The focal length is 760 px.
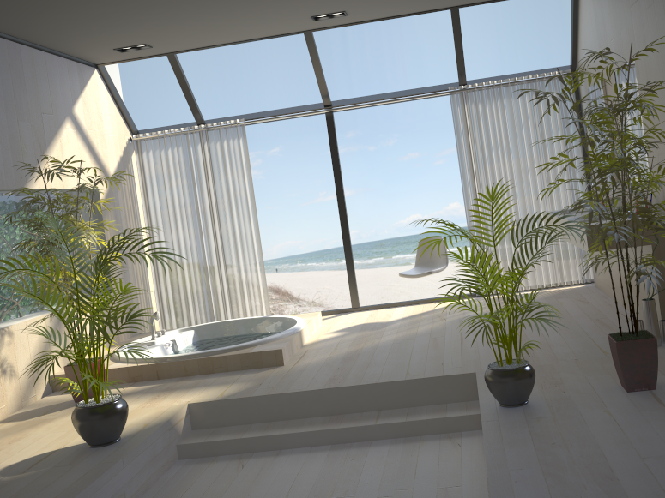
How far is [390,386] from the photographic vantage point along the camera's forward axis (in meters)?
4.74

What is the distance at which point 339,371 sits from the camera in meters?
5.23

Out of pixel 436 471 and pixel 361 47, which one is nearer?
pixel 436 471

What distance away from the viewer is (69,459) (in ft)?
13.5

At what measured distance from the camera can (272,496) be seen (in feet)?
12.8

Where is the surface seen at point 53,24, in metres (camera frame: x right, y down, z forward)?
(-2.09, -1.69, 5.73)

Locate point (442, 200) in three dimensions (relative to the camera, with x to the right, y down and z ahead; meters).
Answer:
(2.58, -1.15, 17.71)

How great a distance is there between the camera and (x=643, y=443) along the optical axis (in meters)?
3.11

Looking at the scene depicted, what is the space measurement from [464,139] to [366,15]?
5.22 ft

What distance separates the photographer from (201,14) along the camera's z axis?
594cm

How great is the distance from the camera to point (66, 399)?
5652 mm

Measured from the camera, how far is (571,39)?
700 cm

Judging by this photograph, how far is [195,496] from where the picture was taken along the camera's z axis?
13.3ft

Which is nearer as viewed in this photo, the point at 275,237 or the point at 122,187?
the point at 122,187

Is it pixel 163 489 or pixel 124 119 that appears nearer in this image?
pixel 163 489

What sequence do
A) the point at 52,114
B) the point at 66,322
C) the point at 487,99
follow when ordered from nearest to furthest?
the point at 66,322 < the point at 52,114 < the point at 487,99

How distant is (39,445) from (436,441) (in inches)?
88.9

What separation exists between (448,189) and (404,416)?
13497 millimetres

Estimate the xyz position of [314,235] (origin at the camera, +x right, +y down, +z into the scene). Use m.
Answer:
(-0.42, -0.33, 17.93)

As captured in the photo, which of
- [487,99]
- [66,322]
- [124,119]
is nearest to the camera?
[66,322]

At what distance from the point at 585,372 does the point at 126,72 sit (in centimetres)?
1425

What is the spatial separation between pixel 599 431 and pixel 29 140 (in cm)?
475

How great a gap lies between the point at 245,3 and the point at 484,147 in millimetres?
2791
